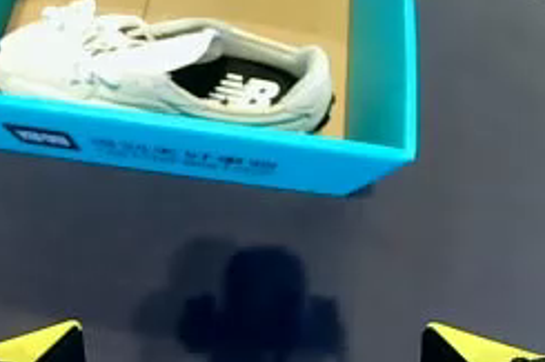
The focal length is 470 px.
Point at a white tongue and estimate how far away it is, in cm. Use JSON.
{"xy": [167, 54], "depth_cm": 31.7}
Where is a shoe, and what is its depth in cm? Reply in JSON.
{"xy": [78, 61], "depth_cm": 33.3}
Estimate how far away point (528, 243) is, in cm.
45.2
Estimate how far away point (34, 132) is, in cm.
32.4
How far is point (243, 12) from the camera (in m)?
0.458
